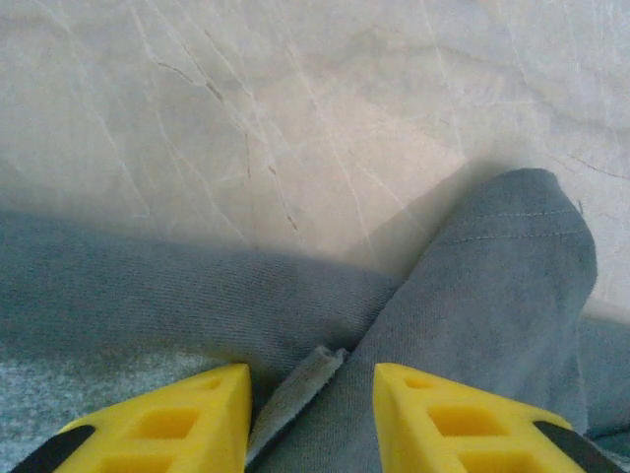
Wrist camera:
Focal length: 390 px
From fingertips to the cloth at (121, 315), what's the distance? 4.6cm
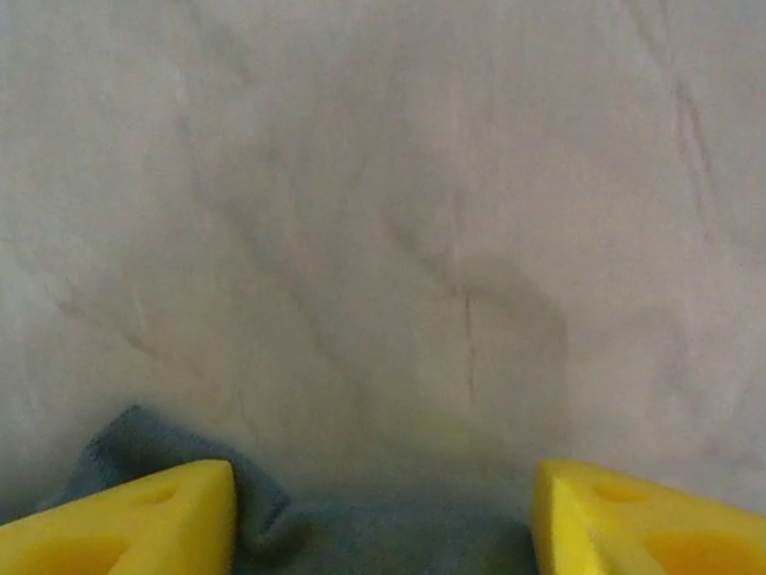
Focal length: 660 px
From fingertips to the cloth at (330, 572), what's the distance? 1.2cm
